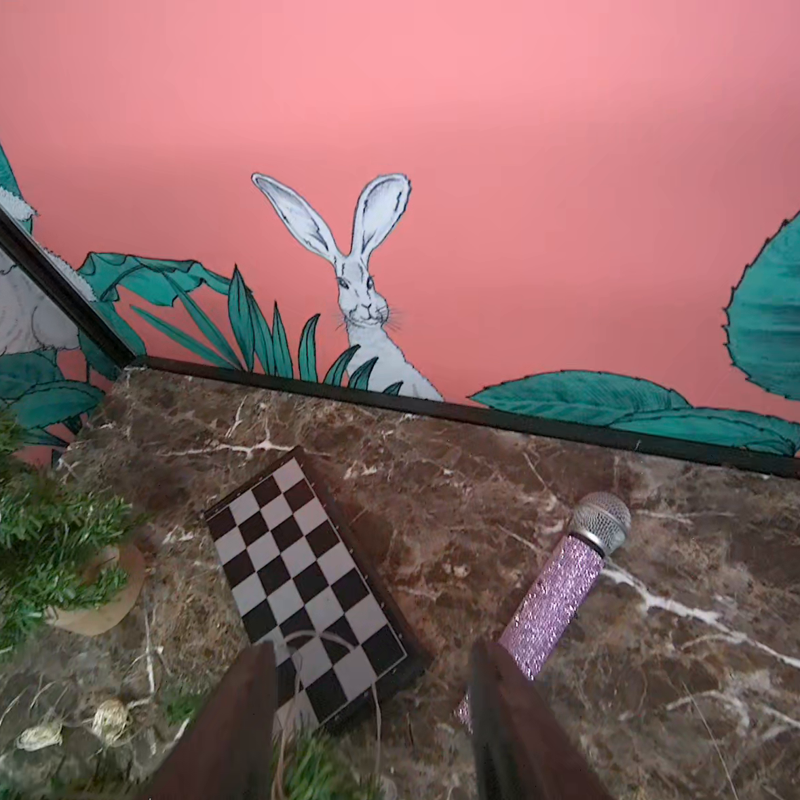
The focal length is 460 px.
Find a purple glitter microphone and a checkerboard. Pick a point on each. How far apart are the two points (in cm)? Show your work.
Purple glitter microphone: pixel (598, 524), depth ≈ 42.3 cm
Checkerboard: pixel (300, 580), depth ≈ 48.6 cm
Difference in the image plane ≈ 29.4 cm
Depth difference = 48.6 − 42.3 = 6.3 cm
Straight-line distance = √(difference in the image plane² + depth difference²) = √(29.4² + 6.3²) = 30.1 cm
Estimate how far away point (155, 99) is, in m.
0.432
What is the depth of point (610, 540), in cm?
42.0
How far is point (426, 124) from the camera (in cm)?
36.4
